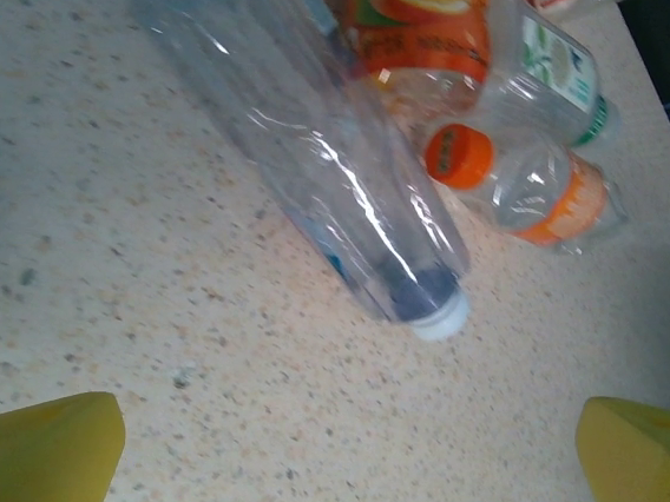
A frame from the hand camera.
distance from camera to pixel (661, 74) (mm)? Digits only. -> 485
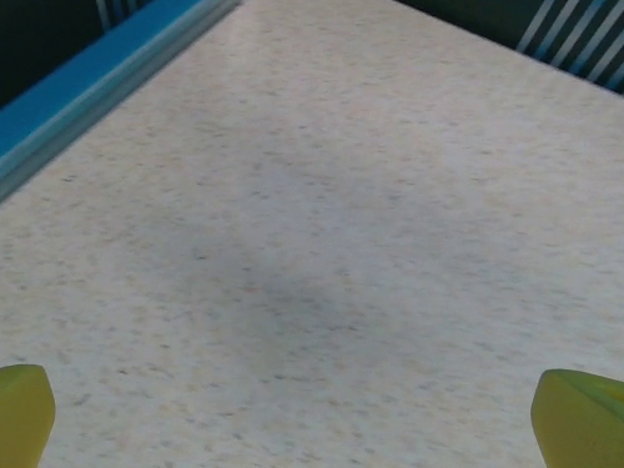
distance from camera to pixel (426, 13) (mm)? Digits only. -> 513
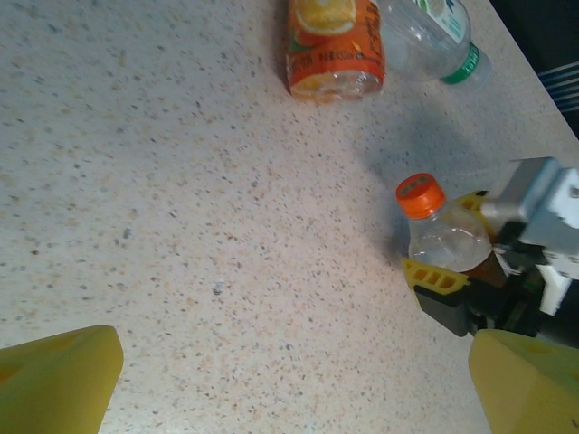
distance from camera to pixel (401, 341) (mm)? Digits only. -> 328
